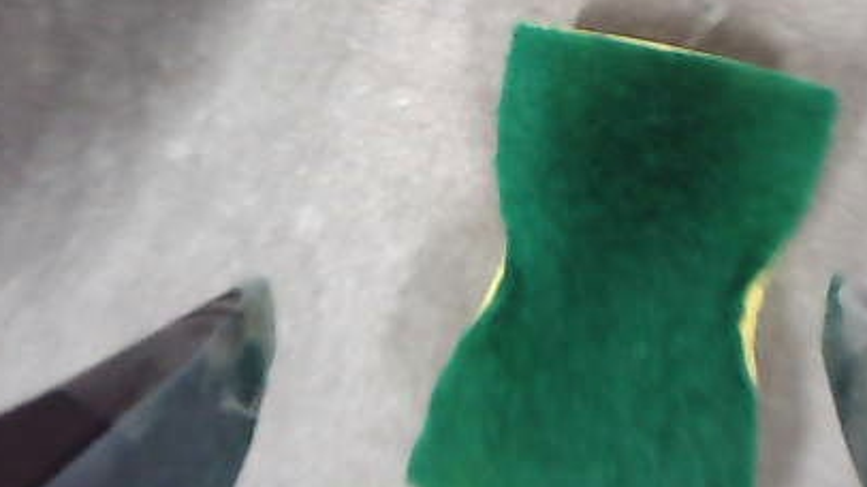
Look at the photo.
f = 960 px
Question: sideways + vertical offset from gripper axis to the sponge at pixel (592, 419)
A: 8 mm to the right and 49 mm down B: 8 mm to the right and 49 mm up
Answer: A

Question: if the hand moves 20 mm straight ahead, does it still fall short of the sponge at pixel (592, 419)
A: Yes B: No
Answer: A

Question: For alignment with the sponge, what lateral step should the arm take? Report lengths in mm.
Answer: 8 mm to the right

